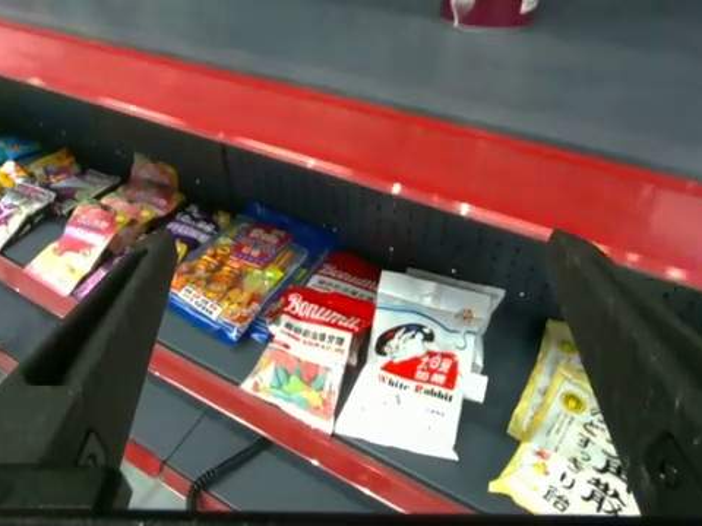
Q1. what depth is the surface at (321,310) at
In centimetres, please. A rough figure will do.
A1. about 62 centimeters

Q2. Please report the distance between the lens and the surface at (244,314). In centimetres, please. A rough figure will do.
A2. about 63 centimeters

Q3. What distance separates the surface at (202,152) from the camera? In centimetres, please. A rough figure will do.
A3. about 80 centimeters

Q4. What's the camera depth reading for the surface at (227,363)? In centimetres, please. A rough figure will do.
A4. about 61 centimeters

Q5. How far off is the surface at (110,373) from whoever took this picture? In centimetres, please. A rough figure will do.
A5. about 9 centimeters

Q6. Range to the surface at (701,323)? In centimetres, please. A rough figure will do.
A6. about 58 centimeters

